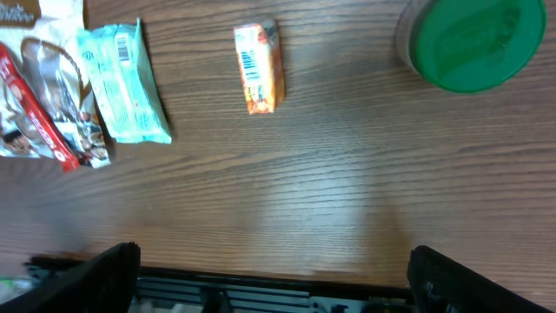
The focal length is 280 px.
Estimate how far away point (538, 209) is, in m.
0.278
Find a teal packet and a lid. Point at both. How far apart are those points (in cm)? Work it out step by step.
Teal packet: pixel (113, 50), depth ≈ 29.2 cm
Lid: pixel (475, 36), depth ≈ 15.8 cm
Difference across the image ≈ 28.5 cm
Depth difference = 29.2 - 15.8 = 13.4 cm
Distance = √(difference across the image² + depth difference²) = √(28.5² + 13.4²) = 31.5 cm
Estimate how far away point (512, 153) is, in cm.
26.2
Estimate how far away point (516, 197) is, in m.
0.278
